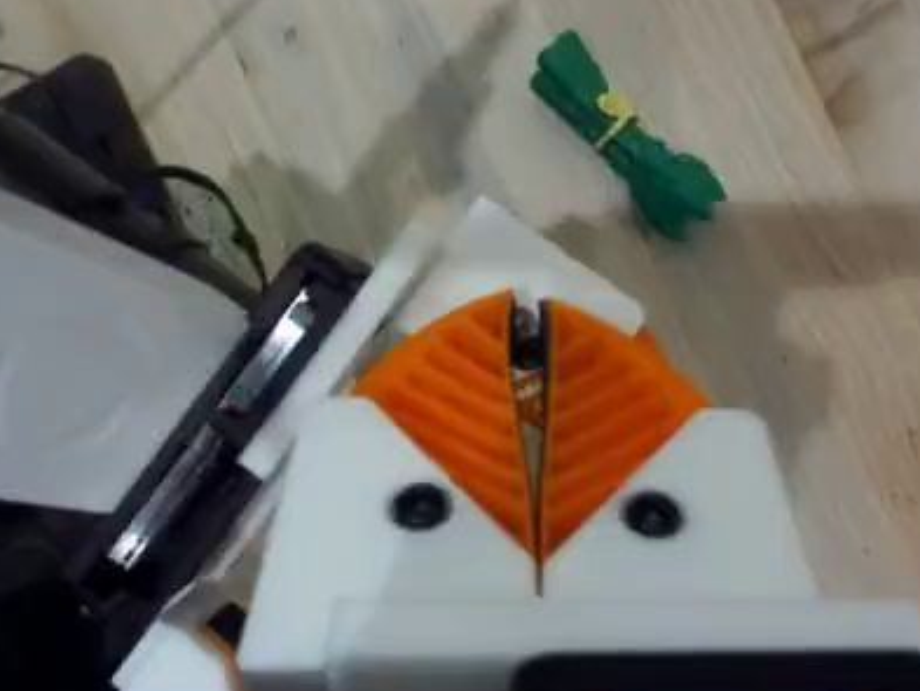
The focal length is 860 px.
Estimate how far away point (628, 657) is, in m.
0.10
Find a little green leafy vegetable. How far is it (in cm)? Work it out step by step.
Position in the image: (628, 141)
Opposite edges: (538, 56), (704, 222)
Size in pixels = sqrt((704 - 538)^2 + (222 - 56)^2) = 235 px
Actual size: about 9.7 cm
Depth = focal length * actual size / size in pixels = 860 * 9.7 / 235 = 35.5 cm
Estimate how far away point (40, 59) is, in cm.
41.8
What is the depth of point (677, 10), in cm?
36.7
